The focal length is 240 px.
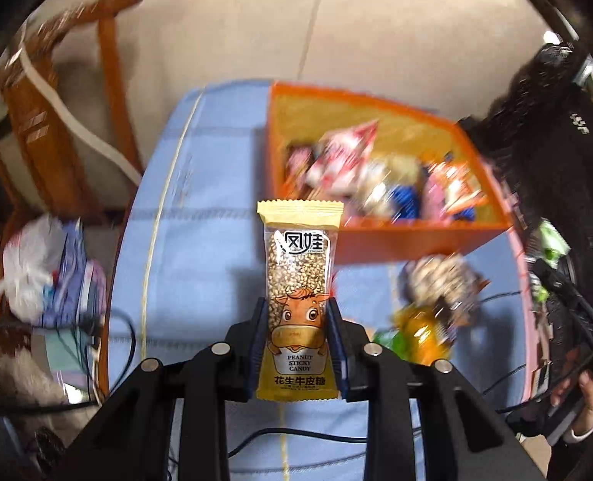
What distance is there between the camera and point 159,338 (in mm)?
220

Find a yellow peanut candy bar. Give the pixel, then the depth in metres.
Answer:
[299,301], 0.114 metres

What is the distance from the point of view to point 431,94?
41.0 centimetres

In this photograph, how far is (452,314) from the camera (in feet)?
0.747

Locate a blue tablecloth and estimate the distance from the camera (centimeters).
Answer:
[207,232], 28.2 centimeters

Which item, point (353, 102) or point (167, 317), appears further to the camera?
point (353, 102)

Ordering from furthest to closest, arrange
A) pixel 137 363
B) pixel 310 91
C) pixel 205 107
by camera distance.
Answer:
pixel 205 107 > pixel 310 91 > pixel 137 363

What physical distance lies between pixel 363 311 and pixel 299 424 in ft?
0.518

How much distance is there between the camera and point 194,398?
0.052 meters

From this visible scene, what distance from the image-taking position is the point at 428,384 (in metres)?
0.061

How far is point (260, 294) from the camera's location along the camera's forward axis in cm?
26.3

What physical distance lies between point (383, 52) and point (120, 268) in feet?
1.909

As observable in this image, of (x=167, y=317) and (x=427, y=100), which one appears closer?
(x=167, y=317)

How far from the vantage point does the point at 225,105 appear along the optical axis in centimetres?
38.7

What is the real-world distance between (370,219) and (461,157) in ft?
0.815

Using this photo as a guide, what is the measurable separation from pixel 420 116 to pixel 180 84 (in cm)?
47.4

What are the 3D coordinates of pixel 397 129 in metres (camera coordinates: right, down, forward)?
(0.170, -0.188, 0.342)

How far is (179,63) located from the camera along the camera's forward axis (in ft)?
1.089

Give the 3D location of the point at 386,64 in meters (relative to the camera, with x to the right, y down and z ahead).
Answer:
(0.186, -0.367, 0.362)
